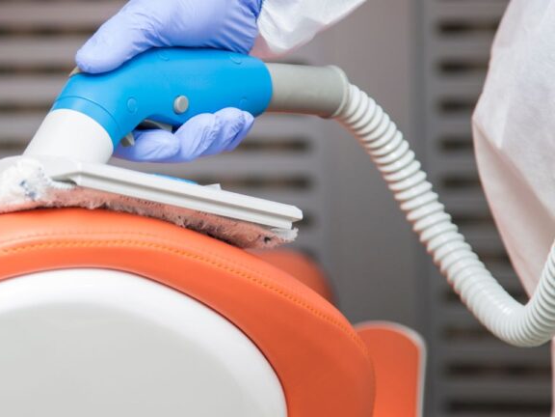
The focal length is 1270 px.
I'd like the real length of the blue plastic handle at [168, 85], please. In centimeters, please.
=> 15.5cm.
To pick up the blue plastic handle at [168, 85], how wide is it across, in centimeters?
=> 5.6cm.
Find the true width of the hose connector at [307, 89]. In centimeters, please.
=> 3.7cm.
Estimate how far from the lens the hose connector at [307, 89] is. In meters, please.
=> 1.008m.
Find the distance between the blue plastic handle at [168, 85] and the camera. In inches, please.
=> 35.6in.
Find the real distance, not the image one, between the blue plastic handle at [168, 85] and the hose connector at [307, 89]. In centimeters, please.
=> 15.1cm.
